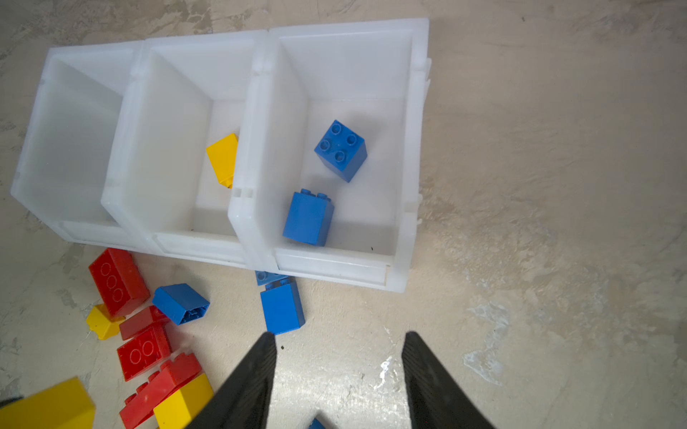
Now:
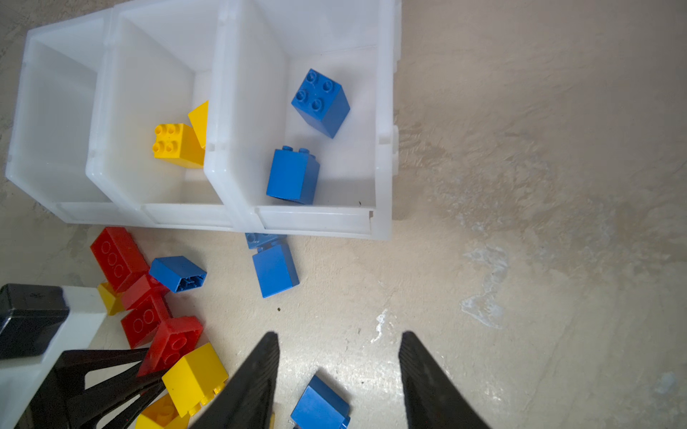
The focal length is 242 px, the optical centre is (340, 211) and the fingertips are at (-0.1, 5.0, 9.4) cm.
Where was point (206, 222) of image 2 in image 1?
[218, 256]
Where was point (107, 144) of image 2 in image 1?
[127, 175]
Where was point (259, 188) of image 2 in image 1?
[277, 230]
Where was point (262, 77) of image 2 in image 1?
[287, 123]
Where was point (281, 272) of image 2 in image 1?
[288, 311]
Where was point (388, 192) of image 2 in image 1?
[408, 256]
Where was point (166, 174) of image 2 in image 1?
[179, 202]
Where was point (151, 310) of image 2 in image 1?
[151, 342]
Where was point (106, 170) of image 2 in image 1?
[123, 200]
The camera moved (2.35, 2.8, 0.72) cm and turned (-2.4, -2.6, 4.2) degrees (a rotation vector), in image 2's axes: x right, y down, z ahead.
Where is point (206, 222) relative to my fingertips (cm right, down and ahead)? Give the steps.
Match in image 1: (218, 256)
Lens distortion: small, but non-square pixels can throw off triangulation
Depth by eye ≈ 22.0 cm
Right of the camera = (x - centre x) × depth / focal length = (206 - 340) × 22.0 / 242 = -12.2 cm
Down from the camera = (y - centre y) × depth / focal length = (222 - 211) × 22.0 / 242 = 1.0 cm
From the fingertips = (right, down, depth) - fingertips = (-12.2, 1.0, 22.0) - (-0.1, 5.0, 9.4) = (-12.1, -4.0, 12.6) cm
Between the fingers? no
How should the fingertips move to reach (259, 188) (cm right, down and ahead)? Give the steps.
Match in image 1: (277, 230)
Lens distortion: small, but non-square pixels can throw off triangulation
Depth by eye ≈ 20.3 cm
Right of the camera = (x - centre x) × depth / focal length = (259 - 340) × 20.3 / 242 = -6.8 cm
Down from the camera = (y - centre y) × depth / focal length = (188 - 211) × 20.3 / 242 = -1.9 cm
From the fingertips = (right, down, depth) - fingertips = (-6.8, -1.9, 20.3) - (-0.1, 5.0, 9.4) = (-6.7, -6.9, 10.9) cm
Between the fingers? no
